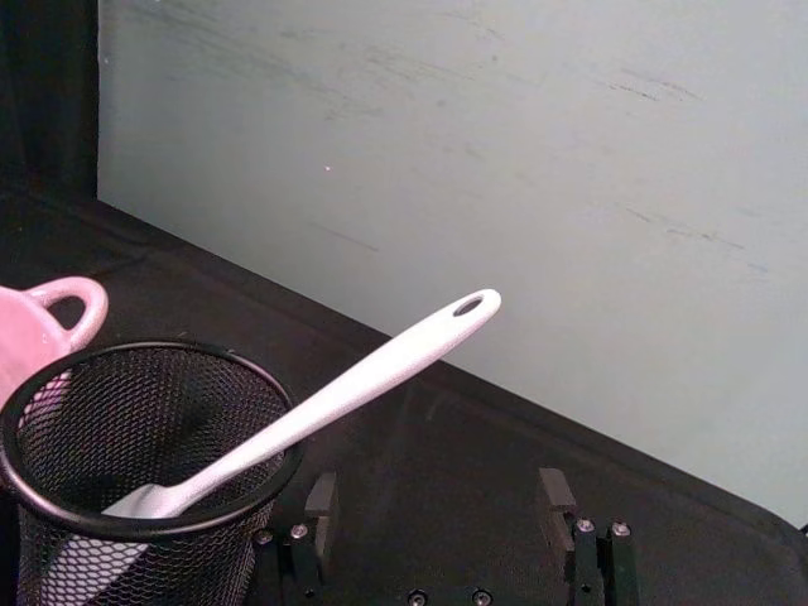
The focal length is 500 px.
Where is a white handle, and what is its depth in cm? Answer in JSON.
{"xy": [438, 333], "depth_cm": 15.4}
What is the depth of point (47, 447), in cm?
17.8
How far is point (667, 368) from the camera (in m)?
0.689
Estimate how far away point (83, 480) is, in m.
0.199
